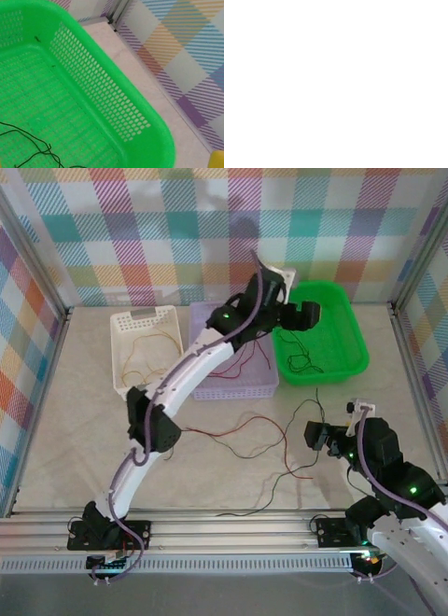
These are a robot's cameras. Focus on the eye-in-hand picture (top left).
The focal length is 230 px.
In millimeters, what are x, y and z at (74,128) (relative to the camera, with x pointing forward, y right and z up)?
(401, -66, -77)

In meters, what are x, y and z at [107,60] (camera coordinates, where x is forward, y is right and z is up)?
(0.391, -0.008, 0.040)

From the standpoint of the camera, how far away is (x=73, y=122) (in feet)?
1.33

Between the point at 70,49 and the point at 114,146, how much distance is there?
7.63 inches

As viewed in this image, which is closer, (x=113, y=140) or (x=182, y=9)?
(x=113, y=140)

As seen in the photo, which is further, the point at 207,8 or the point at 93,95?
the point at 207,8

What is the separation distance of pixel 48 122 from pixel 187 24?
37.6cm

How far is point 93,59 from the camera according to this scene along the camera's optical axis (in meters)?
0.40

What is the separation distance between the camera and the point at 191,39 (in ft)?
1.75

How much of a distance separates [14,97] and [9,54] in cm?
9.2

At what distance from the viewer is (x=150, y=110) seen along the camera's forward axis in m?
0.37

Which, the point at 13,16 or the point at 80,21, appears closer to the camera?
the point at 13,16

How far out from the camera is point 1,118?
35.8cm

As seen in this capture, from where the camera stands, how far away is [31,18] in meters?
0.41

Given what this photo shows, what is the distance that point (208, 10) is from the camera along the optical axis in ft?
1.59

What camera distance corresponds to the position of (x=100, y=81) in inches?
16.09

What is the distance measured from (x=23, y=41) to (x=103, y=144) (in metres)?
0.25

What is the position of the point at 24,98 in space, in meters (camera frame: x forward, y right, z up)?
(0.391, -0.153, -0.025)

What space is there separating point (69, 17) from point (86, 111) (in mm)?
176

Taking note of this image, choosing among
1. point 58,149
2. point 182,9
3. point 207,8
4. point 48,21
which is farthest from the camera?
point 182,9

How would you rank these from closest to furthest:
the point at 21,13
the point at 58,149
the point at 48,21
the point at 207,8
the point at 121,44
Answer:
the point at 58,149
the point at 21,13
the point at 48,21
the point at 207,8
the point at 121,44

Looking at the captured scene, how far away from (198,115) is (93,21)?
366mm

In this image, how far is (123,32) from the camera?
67.2 cm
